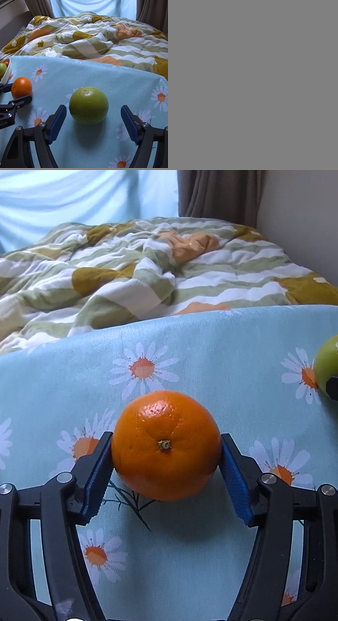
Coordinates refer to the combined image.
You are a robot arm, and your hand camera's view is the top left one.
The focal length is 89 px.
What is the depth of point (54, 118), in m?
0.08
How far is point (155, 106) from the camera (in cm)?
12.9
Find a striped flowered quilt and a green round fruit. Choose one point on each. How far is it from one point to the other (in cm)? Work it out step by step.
Striped flowered quilt: at (92, 39), depth ≈ 43.2 cm
Green round fruit: at (88, 104), depth ≈ 9.8 cm
Offset in the image plane ≈ 25.6 cm
Depth offset = 43.2 − 9.8 = 33.4 cm
Distance = √(offset in the image plane² + depth offset²) = √(25.6² + 33.4²) = 42.1 cm
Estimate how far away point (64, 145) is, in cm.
11.3
